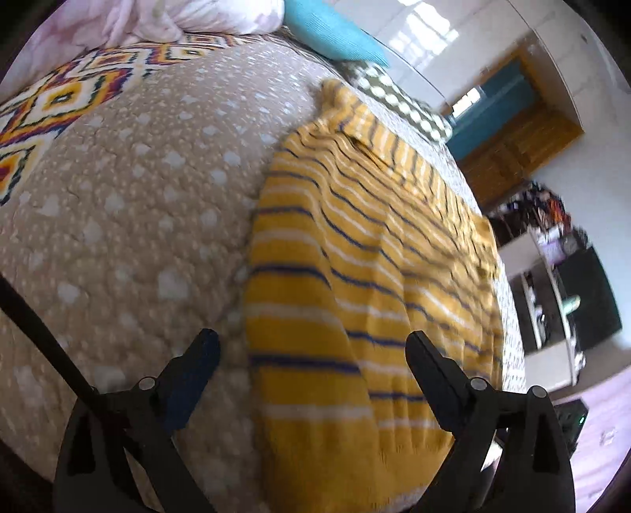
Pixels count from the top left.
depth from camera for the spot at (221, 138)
17.4 cm

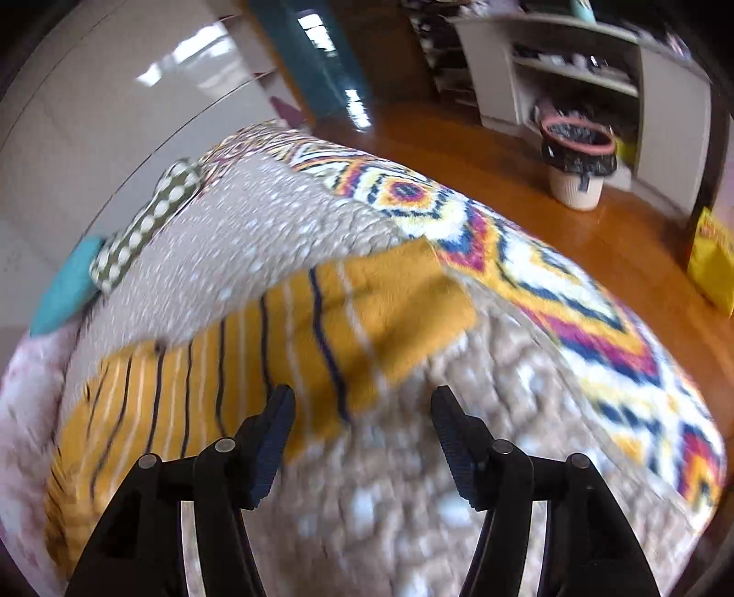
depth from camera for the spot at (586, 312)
12.1 cm

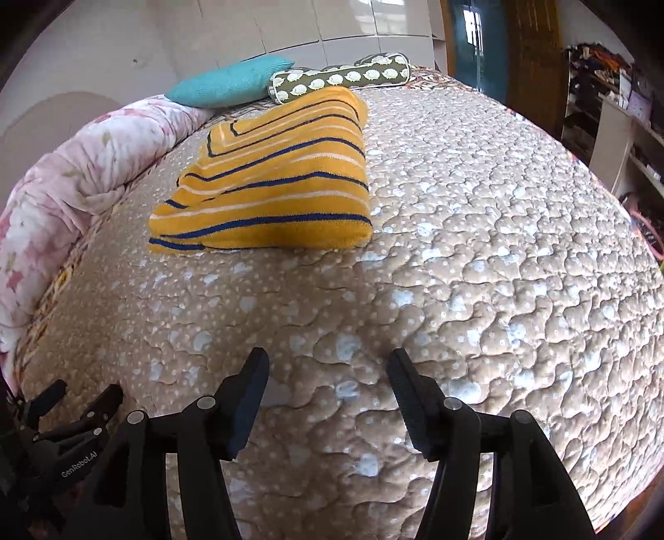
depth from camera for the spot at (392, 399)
11.0 cm

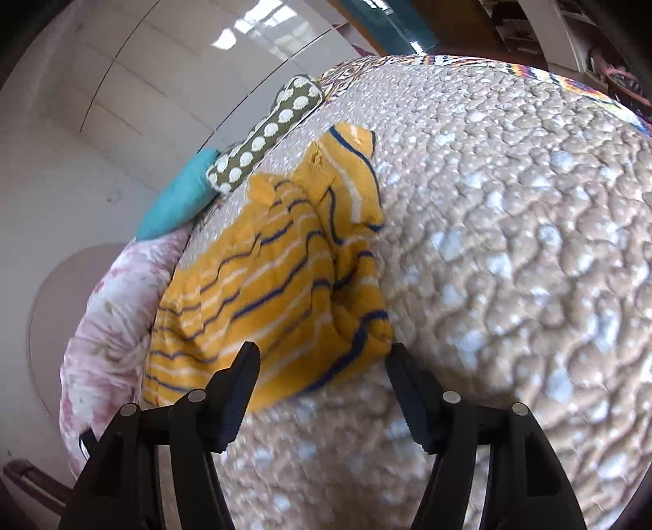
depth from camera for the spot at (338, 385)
12.8 cm

